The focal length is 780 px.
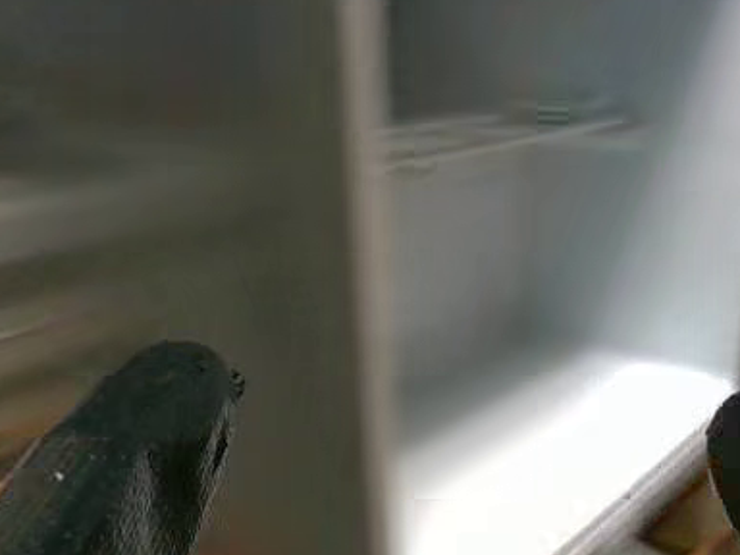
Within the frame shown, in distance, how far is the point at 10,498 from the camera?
6.5 centimetres

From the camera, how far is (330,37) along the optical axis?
0.687ft

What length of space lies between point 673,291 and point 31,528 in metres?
0.533

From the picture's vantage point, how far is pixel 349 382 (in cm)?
24.1

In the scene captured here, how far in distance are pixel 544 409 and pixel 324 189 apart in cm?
35.8

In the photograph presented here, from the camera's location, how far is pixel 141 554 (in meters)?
0.072

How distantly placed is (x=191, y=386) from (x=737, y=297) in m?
0.494

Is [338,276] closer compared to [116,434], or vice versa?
[116,434]

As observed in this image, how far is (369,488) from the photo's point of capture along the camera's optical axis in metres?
0.250

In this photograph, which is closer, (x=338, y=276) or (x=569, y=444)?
(x=338, y=276)

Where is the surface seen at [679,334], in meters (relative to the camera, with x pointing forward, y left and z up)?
(0.539, -0.220, -0.040)

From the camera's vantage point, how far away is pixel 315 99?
21.8 cm

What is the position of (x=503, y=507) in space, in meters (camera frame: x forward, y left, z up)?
(0.436, -0.077, -0.132)

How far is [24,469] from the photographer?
68 mm

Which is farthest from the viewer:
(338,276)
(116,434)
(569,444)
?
(569,444)

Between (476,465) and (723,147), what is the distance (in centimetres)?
25.8

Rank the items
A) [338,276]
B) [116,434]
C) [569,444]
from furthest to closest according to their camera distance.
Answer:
[569,444] → [338,276] → [116,434]

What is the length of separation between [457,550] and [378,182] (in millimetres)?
252

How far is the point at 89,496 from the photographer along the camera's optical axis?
0.216 ft

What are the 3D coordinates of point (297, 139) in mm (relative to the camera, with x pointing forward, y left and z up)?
(226, 20, 39)

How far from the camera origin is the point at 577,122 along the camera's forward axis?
0.555 m
